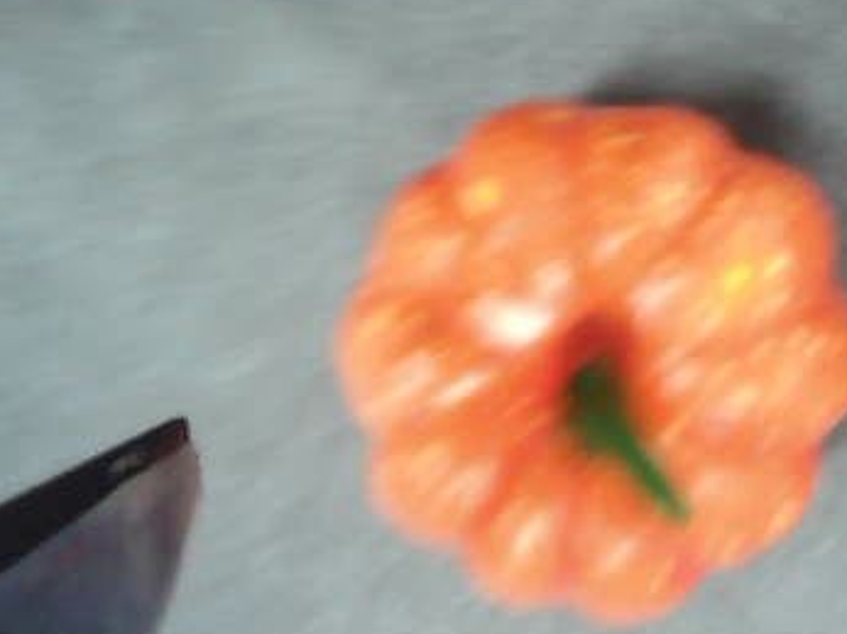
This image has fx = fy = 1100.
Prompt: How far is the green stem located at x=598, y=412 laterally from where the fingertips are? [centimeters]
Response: right by 0.2 centimeters

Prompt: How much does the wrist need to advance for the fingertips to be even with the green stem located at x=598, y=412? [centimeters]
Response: 2.9 centimeters

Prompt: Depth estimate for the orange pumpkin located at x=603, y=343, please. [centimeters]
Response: 16.5 centimeters

